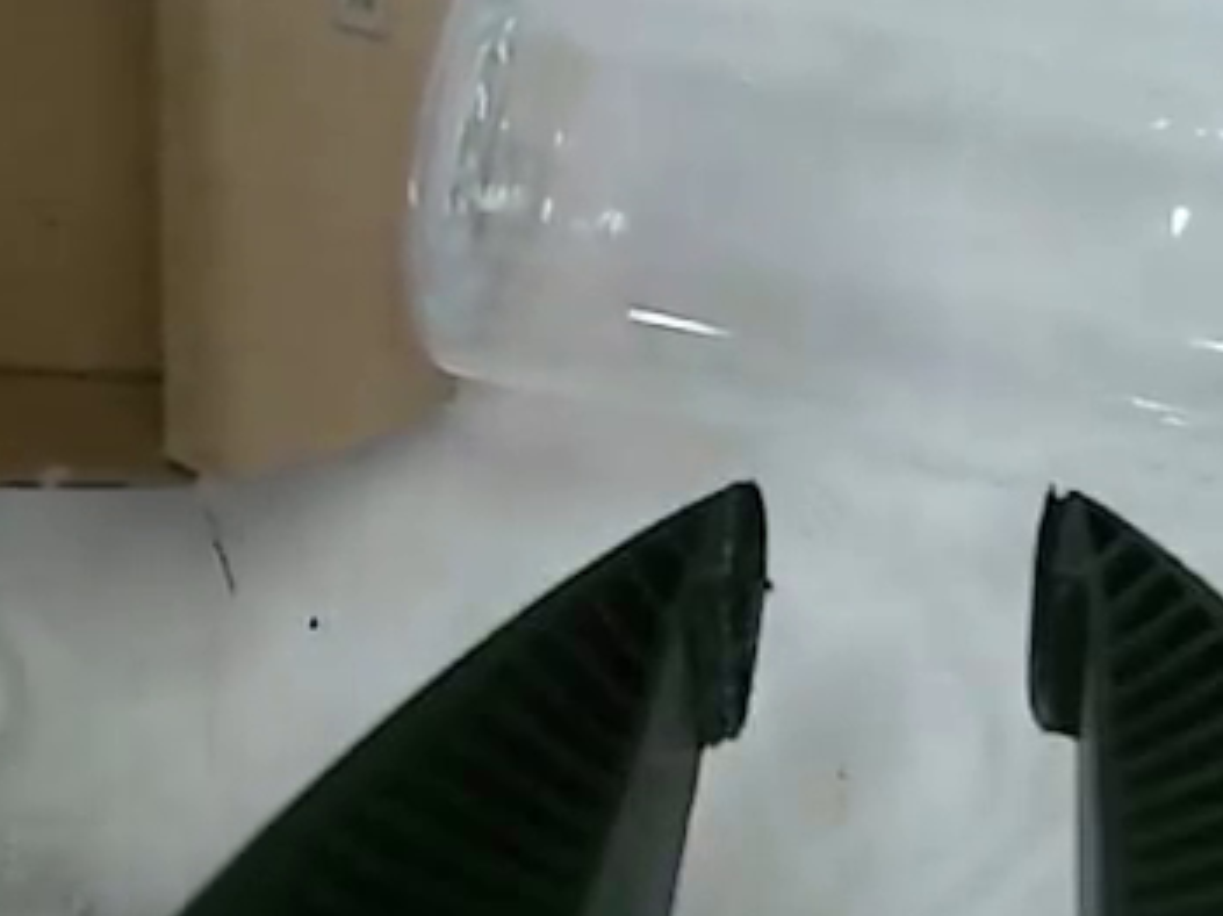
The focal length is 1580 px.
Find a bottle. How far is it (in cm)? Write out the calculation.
Location: (740, 189)
Edge pixels: (1045, 467), (1115, 16)
Span in the image = sqrt((1115 - 1045)**2 + (467 - 16)**2) = 456 px
Real span ~ 4.8 cm
Distance = focal length * real span / span in the image = 1580 * 4.8 / 456 = 16.6 cm
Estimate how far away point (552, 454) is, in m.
0.175
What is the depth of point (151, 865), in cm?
18.6
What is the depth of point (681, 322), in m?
0.171
